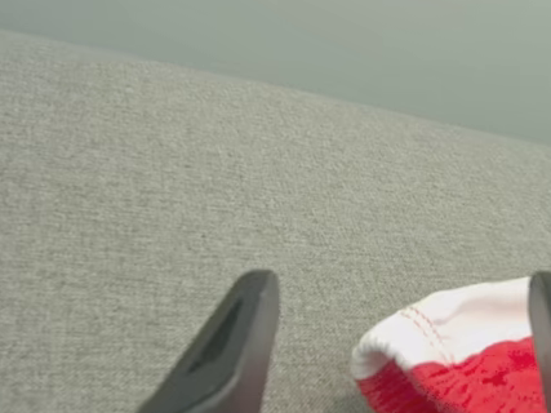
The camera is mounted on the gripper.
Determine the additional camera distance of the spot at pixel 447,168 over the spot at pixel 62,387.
13.5 cm
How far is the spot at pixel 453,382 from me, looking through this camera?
11.7 cm
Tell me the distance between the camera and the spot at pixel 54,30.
53.4 cm
